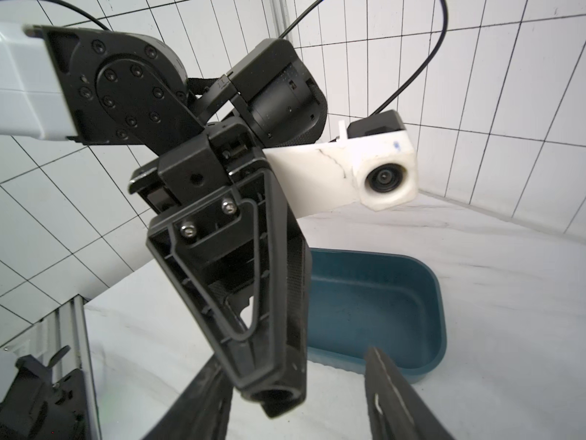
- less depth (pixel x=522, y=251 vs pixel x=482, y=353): pixel x=482, y=353
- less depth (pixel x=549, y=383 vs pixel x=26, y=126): pixel x=26, y=126
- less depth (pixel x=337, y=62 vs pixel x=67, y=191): pixel x=67, y=191
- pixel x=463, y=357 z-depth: 32.0 cm
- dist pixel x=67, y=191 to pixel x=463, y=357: 74.2 cm
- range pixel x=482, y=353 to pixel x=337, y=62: 62.3 cm
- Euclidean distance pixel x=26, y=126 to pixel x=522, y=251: 61.9 cm
